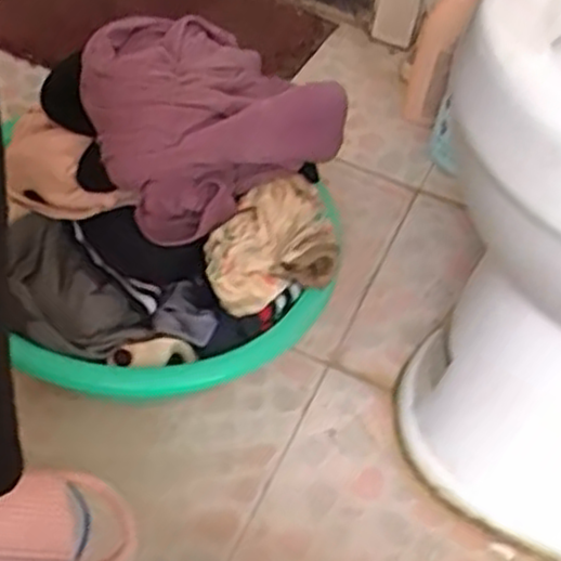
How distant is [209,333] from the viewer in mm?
651

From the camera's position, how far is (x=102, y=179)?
2.110 ft

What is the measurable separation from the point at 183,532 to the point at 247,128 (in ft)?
1.11

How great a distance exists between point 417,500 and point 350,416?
0.326 feet

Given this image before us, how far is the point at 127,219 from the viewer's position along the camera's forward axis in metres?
0.69

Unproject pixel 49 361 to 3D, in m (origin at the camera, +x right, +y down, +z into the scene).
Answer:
(-0.177, 0.062, 0.601)

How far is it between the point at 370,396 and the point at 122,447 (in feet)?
0.79

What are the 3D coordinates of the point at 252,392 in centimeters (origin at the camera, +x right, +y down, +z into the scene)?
(-2.6, 10.7, 75.0)

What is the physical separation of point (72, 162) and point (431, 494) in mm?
421

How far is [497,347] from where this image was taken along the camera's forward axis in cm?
64.2

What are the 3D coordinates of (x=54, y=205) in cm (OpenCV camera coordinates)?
(-19.1, -6.4, 66.9)

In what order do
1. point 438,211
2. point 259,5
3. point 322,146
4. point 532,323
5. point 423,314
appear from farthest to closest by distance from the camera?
point 259,5 → point 438,211 → point 423,314 → point 322,146 → point 532,323

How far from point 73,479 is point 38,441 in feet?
0.20

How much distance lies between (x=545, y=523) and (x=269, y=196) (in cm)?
36.5

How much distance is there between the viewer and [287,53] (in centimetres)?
117.1

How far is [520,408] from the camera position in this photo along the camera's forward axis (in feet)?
2.14

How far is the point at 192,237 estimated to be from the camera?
2.132 ft

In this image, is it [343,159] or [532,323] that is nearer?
[532,323]

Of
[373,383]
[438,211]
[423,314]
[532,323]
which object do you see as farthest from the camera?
[438,211]

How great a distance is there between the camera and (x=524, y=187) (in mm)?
435

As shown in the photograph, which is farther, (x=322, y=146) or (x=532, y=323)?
(x=322, y=146)

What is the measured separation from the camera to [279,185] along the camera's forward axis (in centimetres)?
65.9
